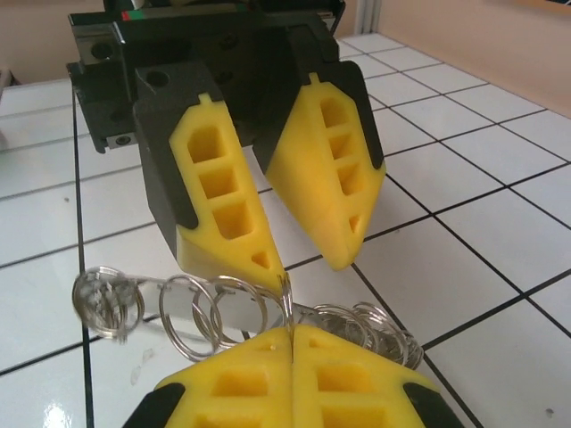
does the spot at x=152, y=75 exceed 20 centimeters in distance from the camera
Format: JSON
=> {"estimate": false}
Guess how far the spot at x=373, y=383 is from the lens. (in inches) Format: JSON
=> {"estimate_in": 2.6}
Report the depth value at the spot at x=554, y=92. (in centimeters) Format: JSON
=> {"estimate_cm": 50.5}
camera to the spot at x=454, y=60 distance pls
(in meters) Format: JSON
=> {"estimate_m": 0.639}
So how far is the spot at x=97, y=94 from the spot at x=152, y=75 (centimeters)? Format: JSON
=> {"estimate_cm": 3.3}
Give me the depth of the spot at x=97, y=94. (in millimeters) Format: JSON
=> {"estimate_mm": 121}
